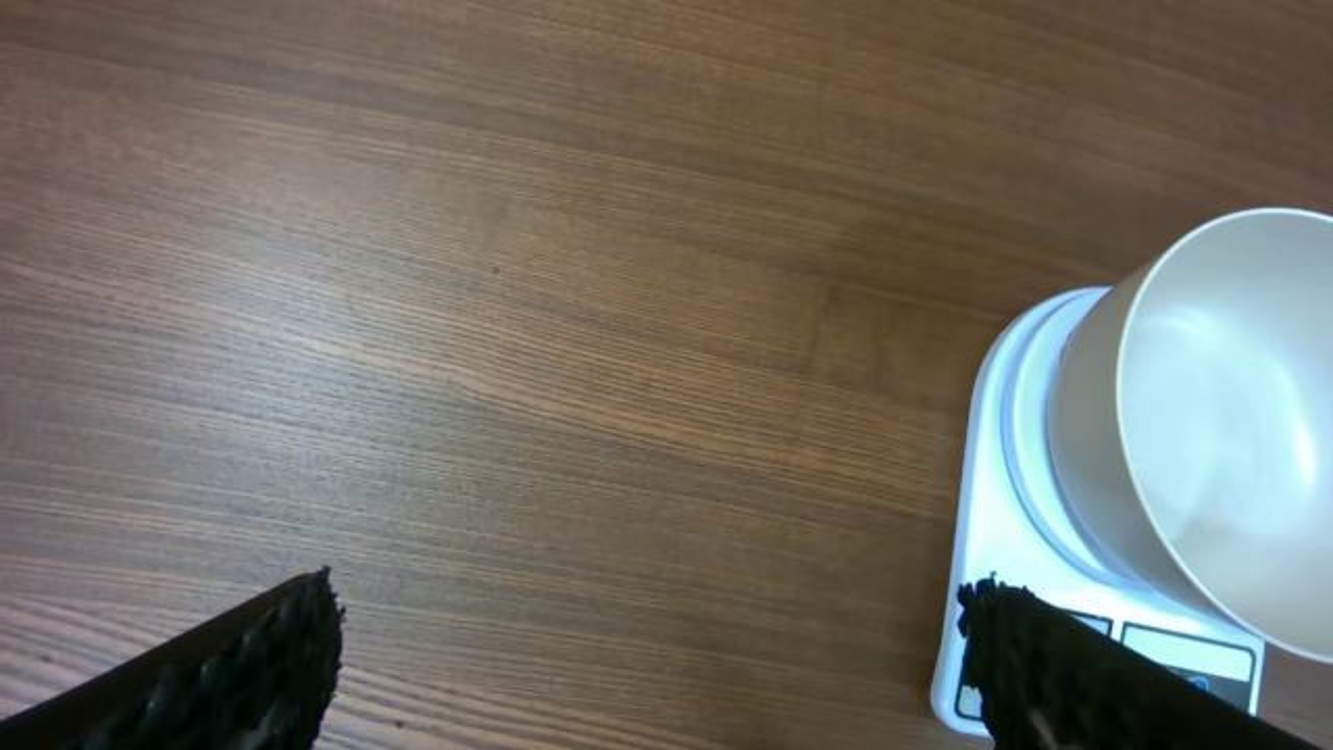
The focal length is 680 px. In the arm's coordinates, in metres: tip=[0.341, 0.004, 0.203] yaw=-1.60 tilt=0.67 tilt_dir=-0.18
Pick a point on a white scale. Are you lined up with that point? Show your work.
White scale: at (1021, 540)
Where the gripper would land if lowered vertically: (610, 548)
Gap right in the picture ≈ 0.185 m
Gap up in the picture ≈ 0.004 m
Picture right, in the arm's axes = (cos(yaw), sin(yaw)) = (cos(-1.60), sin(-1.60)) = (-0.029, -1.000)
Picture up, in the arm's axes = (-sin(yaw), cos(yaw)) = (1.000, -0.029)
Move = gap right × picture right + gap up × picture up = 0.185 × (-0.029, -1.000) + 0.004 × (1.000, -0.029) = (-0.001, -0.185) m
Goal = tip + move = (0.341, 0.004) + (-0.001, -0.185) = (0.340, -0.181) m
Length of the move = √((-0.001)² + (-0.185)²) = 0.185 m
Lined up (within 0.02 m)? 0.185 ≥ 0.02, so no
